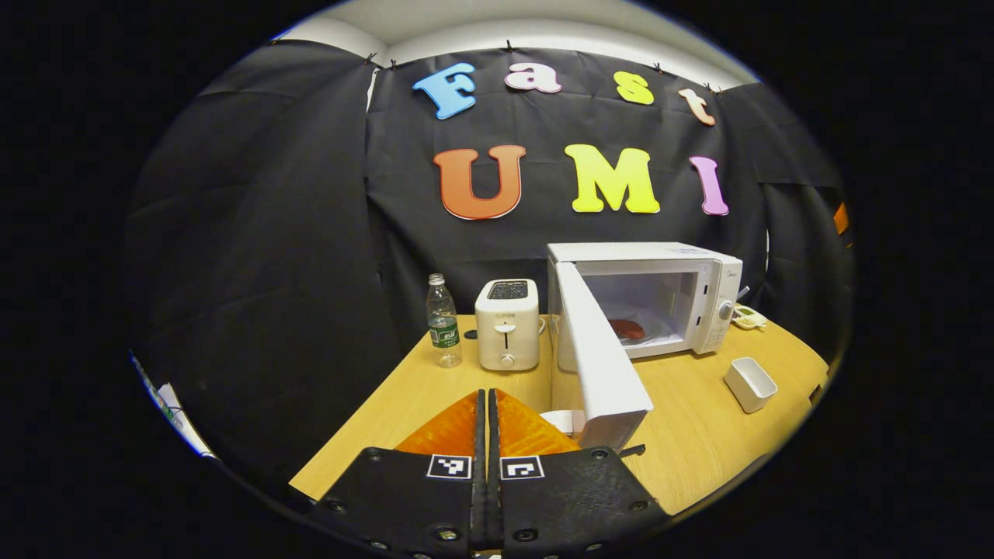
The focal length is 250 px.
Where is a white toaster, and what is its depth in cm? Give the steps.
Location: (509, 296)
Endpoints: (477, 324), (538, 324)
Apparent size = 538 − 477 = 61 px
Actual size ≈ 11.2 cm
Distance from the camera = focal length × actual size ÷ apparent size = 250 × 11.2 ÷ 61 = 45.9 cm
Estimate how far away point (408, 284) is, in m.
0.833
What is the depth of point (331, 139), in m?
0.531
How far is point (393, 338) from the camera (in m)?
0.835
